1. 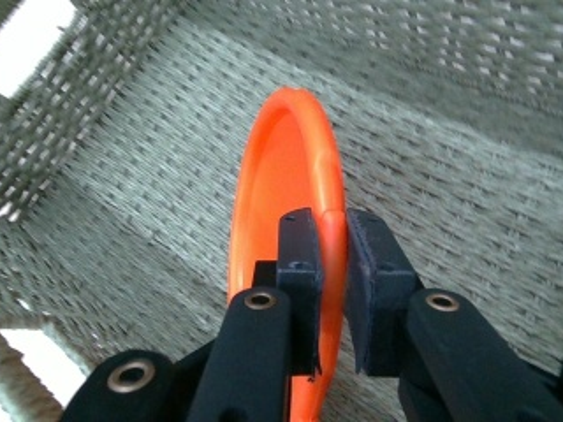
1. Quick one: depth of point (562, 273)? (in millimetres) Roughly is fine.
194
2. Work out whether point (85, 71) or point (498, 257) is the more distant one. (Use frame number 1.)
point (85, 71)
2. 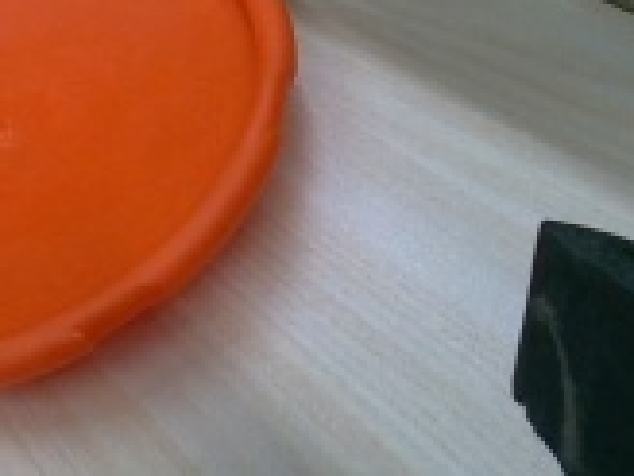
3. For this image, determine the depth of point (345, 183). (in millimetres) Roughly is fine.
192
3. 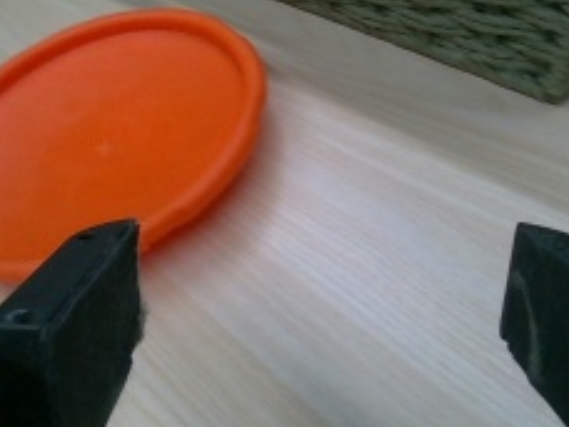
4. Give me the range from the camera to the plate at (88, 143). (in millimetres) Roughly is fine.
236
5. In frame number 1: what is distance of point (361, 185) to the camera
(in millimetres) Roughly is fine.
241
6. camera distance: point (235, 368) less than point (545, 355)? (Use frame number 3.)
no
